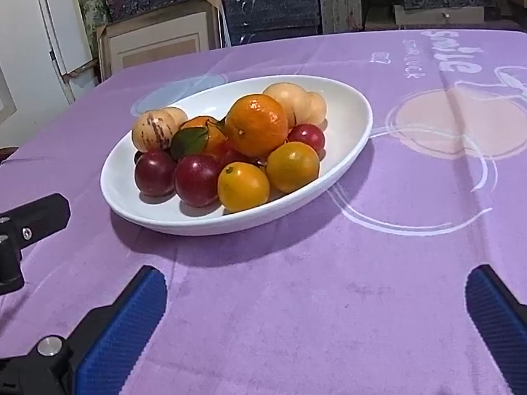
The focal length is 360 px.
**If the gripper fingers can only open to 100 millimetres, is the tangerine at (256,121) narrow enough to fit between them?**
yes

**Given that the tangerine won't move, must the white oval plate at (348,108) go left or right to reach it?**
left

